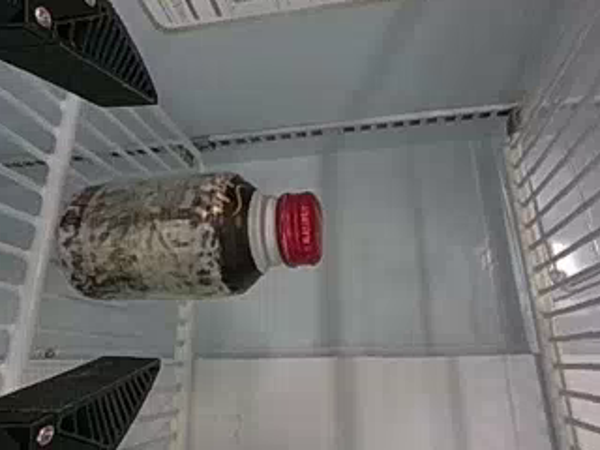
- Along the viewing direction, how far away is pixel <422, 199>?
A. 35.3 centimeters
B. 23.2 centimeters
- A
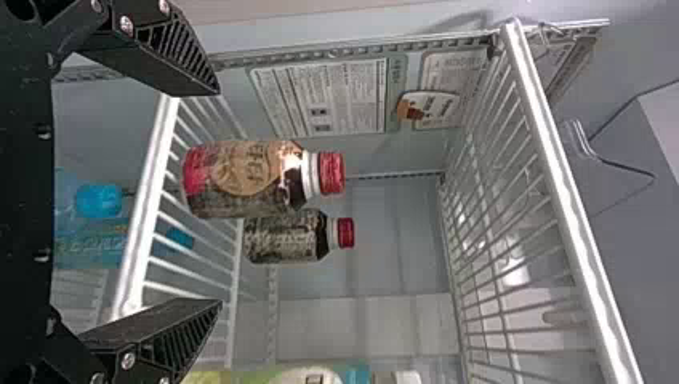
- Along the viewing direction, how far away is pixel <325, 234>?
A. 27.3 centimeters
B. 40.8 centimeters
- B
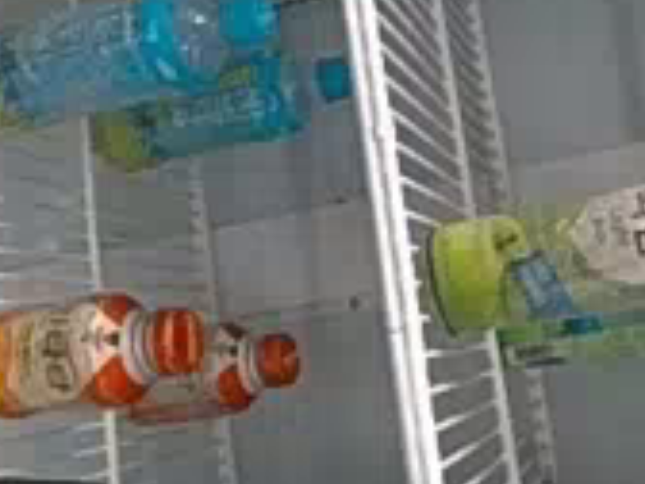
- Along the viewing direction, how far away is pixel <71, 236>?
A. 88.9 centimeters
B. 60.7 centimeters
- B
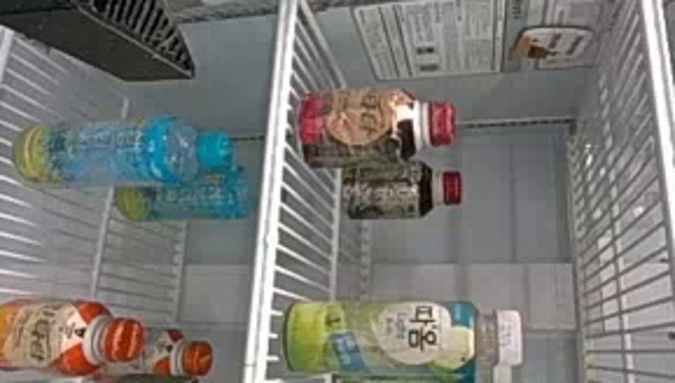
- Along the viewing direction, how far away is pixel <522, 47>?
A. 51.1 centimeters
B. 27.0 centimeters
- A
